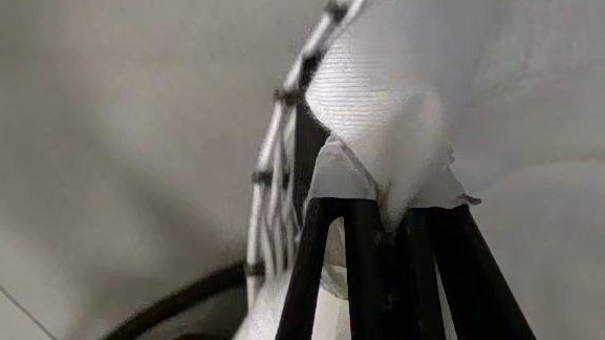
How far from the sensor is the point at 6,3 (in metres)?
0.749

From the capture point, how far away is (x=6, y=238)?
0.804m

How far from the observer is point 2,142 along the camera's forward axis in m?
0.781

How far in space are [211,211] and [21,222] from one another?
0.247m

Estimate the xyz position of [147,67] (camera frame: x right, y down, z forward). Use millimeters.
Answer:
(-156, -103, 698)

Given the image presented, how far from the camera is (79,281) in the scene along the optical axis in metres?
0.778

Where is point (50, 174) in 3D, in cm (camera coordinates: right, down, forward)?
(-27.7, 0.5, 76.4)

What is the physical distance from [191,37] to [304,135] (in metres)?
0.420

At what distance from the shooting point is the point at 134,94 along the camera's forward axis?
708 mm

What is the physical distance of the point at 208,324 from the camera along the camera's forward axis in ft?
2.313

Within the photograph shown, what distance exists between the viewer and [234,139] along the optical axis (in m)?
0.677

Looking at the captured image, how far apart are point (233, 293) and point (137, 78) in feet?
0.783

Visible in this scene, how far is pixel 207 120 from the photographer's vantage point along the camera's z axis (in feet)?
2.242

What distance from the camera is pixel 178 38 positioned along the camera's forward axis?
0.680 m

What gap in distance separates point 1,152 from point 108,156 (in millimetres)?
144

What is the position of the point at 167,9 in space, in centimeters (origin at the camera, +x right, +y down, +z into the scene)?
(-13.2, -15.7, 68.0)

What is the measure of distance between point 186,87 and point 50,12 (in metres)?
0.177
